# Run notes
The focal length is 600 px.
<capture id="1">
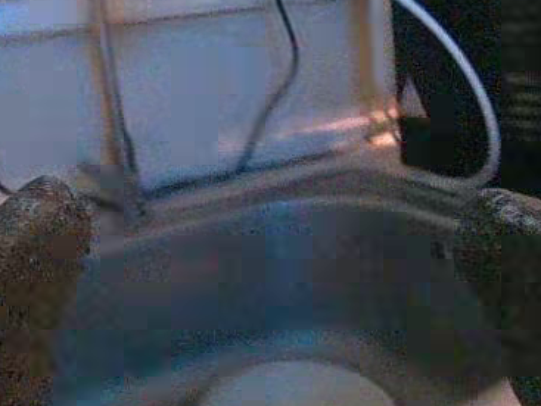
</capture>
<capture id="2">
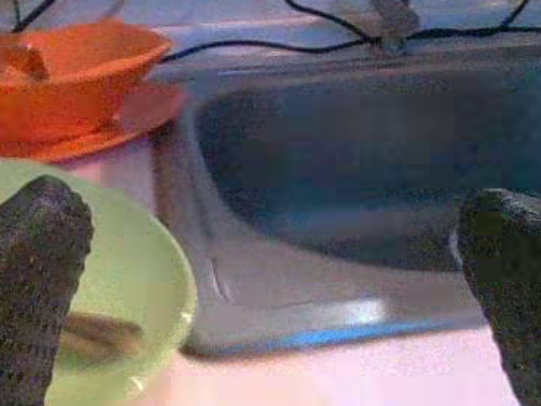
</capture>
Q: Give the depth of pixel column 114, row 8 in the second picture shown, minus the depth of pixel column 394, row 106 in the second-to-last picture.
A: -0.091 meters
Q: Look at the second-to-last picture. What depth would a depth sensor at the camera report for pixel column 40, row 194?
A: 0.089 meters
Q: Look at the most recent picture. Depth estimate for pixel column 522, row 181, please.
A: 0.645 meters
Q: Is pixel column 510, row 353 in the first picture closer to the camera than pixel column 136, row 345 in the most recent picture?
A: yep
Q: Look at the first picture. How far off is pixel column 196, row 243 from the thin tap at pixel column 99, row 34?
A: 0.224 meters
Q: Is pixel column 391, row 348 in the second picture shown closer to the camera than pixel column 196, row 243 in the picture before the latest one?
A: yep
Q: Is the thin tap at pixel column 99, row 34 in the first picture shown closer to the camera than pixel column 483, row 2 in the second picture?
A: yep
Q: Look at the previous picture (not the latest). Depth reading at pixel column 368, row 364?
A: 0.618 meters
